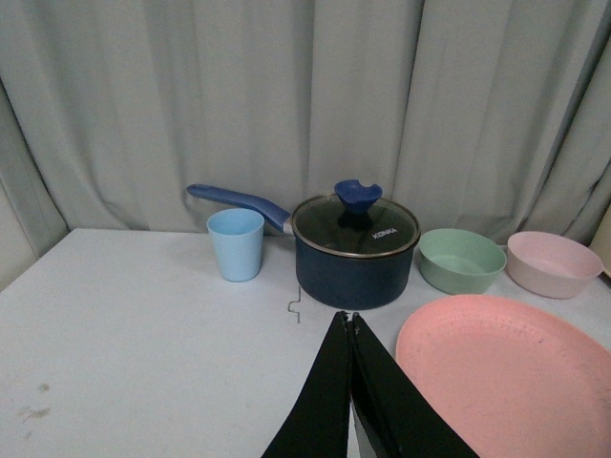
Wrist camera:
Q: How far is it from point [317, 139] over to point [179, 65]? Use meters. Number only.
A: 0.203
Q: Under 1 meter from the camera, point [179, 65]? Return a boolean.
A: true
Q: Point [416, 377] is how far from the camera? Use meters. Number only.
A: 0.387
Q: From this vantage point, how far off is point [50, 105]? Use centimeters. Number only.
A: 50.4
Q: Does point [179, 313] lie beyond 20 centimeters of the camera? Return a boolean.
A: true
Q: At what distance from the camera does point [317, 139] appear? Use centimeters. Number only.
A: 52.2
